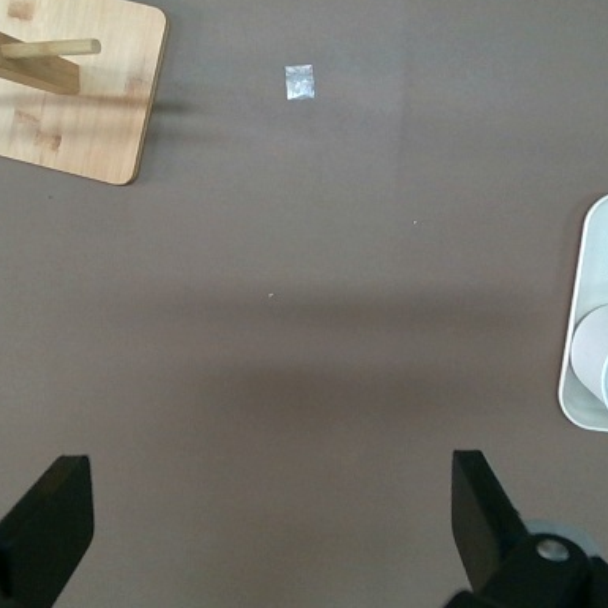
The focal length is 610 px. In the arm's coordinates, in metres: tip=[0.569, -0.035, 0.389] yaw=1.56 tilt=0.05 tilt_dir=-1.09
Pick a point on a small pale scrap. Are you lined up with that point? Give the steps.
Small pale scrap: at (300, 87)
Going straight down, the gripper lands at: (323, 255)
Offset right in the image ≈ -0.018 m
Offset up in the image ≈ 0.151 m
Image right, in the arm's axes = (cos(yaw), sin(yaw)) = (cos(1.56), sin(1.56)) = (0.011, 1.000)
Image up, in the arm's axes = (-sin(yaw), cos(yaw)) = (-1.000, 0.011)
Move = offset right · image right + offset up · image up = -0.018 · (0.011, 1.000) + 0.151 · (-1.000, 0.011) = (-0.151, -0.016) m
New position = tip + move = (0.569, -0.035) + (-0.151, -0.016) = (0.418, -0.051) m
Length of the move = √((-0.151)² + (-0.016)²) = 0.152 m
Lined up (within 0.02 m)? 0.152 ≥ 0.02, so no
